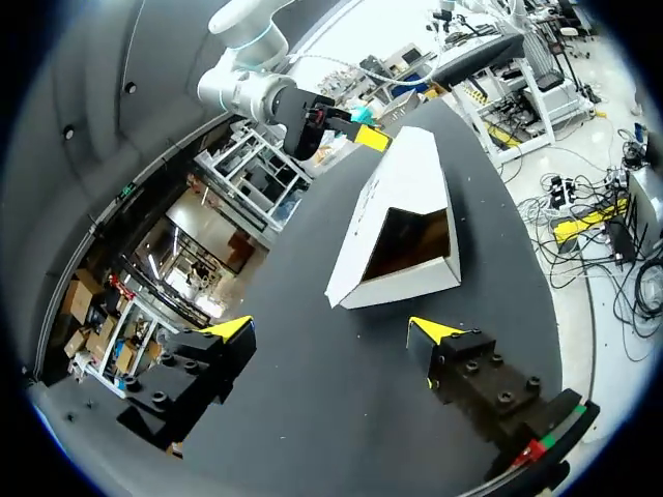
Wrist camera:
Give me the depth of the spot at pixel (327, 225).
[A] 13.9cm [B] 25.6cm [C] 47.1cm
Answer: C
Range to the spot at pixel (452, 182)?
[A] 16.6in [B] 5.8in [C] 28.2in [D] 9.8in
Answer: D
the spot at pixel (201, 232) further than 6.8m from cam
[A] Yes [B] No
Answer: B
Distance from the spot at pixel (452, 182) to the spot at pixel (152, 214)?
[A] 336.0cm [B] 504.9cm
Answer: B
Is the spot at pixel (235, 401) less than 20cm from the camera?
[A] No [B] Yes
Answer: A
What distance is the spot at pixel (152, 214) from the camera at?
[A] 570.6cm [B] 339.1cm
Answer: B
